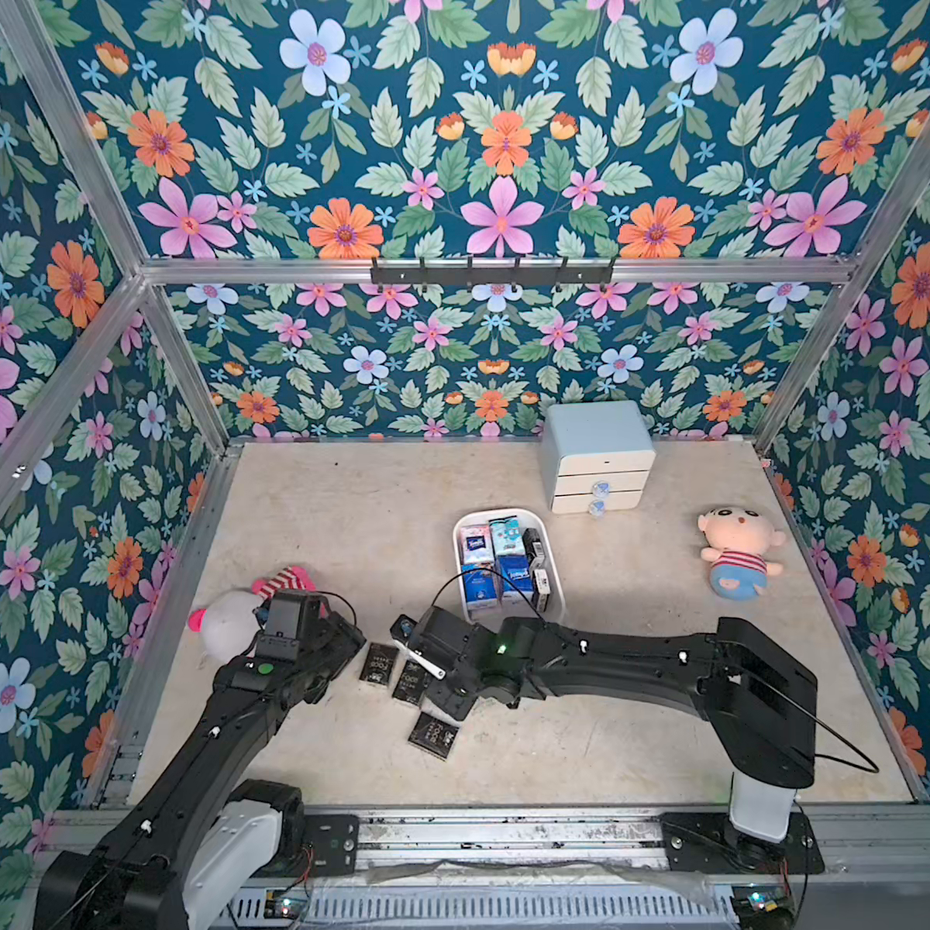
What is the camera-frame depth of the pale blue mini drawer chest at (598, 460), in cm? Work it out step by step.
True size ~ 21.0 cm
Edge pixels: (596, 404), (601, 515)
Size in pixels = sqrt((601 - 596)**2 + (515 - 404)**2) = 111 px
Focal length ~ 570 px
Depth = focal length * true size / size in pixels = 570 * 21.0 / 111 = 107.8 cm
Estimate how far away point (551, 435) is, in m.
1.036
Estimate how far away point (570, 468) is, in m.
1.005
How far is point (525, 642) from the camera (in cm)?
60.7
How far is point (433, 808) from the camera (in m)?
0.793
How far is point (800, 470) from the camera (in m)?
1.133
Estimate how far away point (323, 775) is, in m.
0.814
